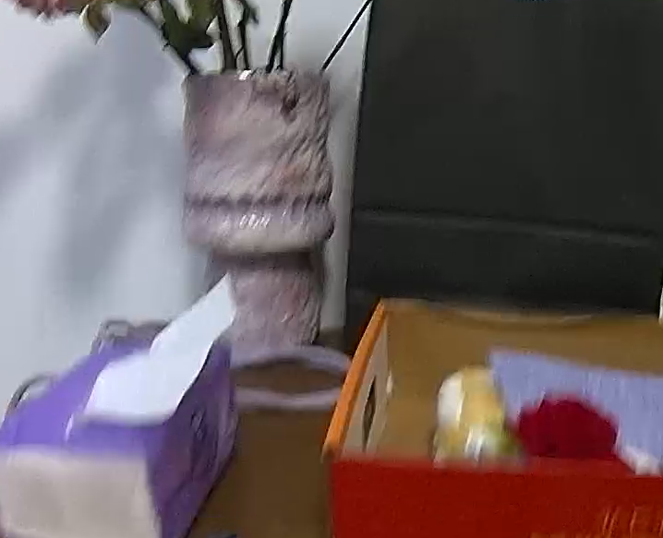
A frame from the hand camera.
[request] State how much farther from the camera the spot at [143, 62] is than the spot at [223, 523].
[reply] Around 323 millimetres, I think.
[request] State how much farther from the camera the spot at [479, 265] is than the spot at [235, 520].
[reply] Around 181 millimetres, I think.
[request] State how much farther from the camera the spot at [141, 228] is than the spot at [174, 340].
[reply] Around 333 millimetres, I think.
[request] Is the spot at [403, 308] in excess of 300 millimetres from the lens? (Y/N)
[reply] Y.
[request] Say how far the spot at [141, 228] is from the spot at [403, 308].
[reply] Close to 339 millimetres.
[request] If you measured straight from the spot at [235, 520] to the spot at [223, 523] with a ruler, what would you get?
[reply] It comes to 7 millimetres.
